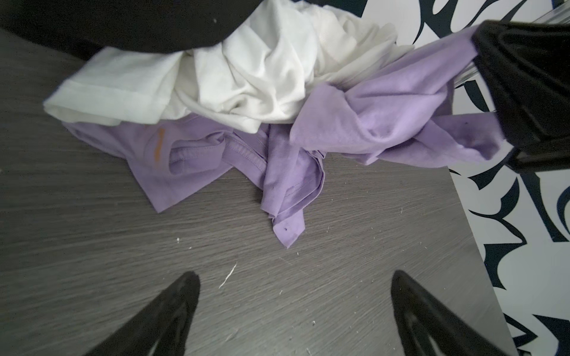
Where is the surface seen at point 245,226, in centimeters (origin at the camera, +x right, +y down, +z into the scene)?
(-5.1, 5.6, 21.4)

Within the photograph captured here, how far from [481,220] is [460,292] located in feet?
0.949

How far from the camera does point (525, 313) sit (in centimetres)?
52.4

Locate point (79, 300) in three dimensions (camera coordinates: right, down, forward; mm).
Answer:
(-147, 84, 137)

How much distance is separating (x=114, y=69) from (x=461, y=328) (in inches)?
9.23

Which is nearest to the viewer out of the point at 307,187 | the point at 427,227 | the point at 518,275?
the point at 307,187

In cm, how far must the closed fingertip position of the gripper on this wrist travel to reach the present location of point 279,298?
14.1

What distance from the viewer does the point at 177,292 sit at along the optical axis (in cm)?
8.0

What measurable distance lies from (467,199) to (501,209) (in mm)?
76

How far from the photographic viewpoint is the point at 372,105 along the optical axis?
0.144 metres

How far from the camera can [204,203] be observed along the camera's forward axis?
7.80 inches

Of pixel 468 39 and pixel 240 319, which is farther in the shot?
pixel 240 319

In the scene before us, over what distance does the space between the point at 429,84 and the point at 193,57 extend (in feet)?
0.602

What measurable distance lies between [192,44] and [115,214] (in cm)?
14.0

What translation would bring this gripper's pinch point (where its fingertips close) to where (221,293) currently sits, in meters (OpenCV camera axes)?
(-0.065, 0.056, 0.090)

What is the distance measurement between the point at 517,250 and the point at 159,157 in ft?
2.734

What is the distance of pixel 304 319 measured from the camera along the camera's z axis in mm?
220

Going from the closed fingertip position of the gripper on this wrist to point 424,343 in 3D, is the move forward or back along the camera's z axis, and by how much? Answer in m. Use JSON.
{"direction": "back", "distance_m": 0.017}

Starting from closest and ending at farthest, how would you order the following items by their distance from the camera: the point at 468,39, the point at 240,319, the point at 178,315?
1. the point at 178,315
2. the point at 468,39
3. the point at 240,319

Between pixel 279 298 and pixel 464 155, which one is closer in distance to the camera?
pixel 464 155

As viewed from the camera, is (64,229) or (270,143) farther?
(270,143)

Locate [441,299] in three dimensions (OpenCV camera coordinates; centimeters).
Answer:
(28.0, 22.9, 37.4)

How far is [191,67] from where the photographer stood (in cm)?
16.4

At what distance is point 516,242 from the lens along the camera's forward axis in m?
0.536

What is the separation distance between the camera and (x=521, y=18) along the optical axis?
475mm

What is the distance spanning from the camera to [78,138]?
0.526 feet

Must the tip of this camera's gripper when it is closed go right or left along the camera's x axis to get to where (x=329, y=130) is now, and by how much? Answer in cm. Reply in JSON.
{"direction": "right", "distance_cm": 2.9}
